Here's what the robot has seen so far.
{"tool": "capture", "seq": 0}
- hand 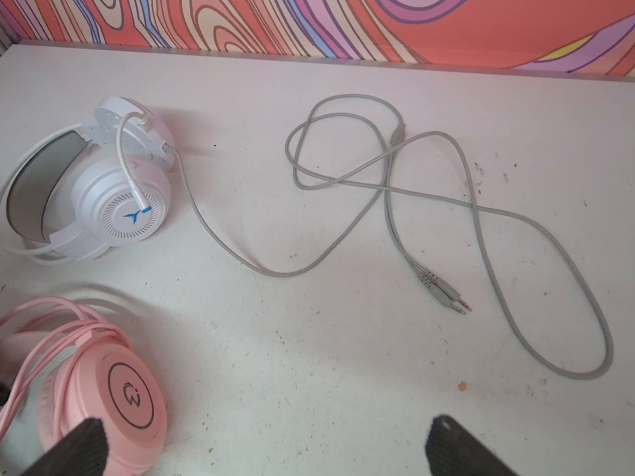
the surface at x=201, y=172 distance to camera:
414 mm
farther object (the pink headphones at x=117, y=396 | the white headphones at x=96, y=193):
the white headphones
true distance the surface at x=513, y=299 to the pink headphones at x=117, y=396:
347 mm
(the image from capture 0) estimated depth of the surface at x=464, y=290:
343 mm
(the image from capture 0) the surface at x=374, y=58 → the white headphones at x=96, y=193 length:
437 mm
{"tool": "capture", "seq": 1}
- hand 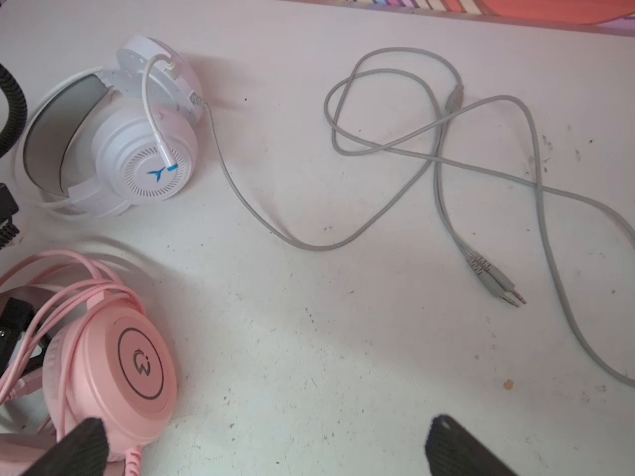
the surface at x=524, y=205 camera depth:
344 mm
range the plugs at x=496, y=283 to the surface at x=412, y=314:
74 mm
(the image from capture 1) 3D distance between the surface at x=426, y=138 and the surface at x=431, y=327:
186 mm
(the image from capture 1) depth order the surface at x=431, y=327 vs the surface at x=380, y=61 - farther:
the surface at x=380, y=61
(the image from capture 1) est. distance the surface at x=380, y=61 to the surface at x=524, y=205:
218 mm
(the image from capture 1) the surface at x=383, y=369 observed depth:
285 mm
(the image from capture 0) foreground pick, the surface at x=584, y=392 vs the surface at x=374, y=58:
the surface at x=584, y=392
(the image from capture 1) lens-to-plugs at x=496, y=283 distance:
309 mm
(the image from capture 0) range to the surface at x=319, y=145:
432 mm
